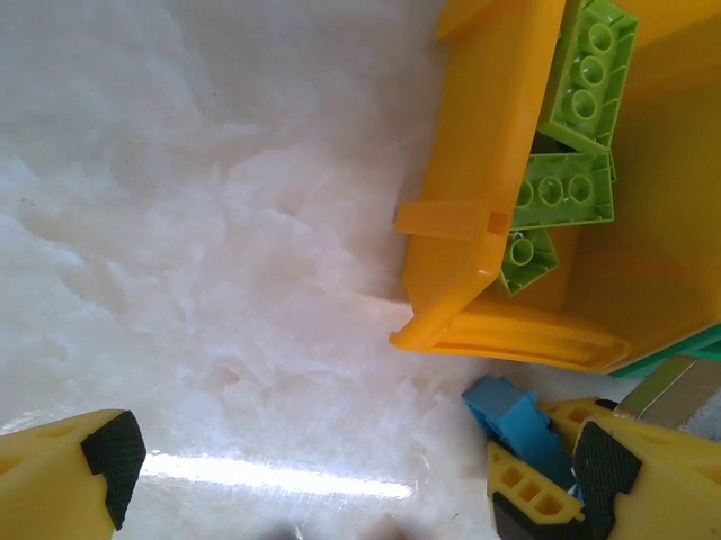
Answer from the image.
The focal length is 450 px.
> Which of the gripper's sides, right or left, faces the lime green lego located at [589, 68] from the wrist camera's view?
right
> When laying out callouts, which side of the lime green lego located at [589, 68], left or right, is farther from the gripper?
right
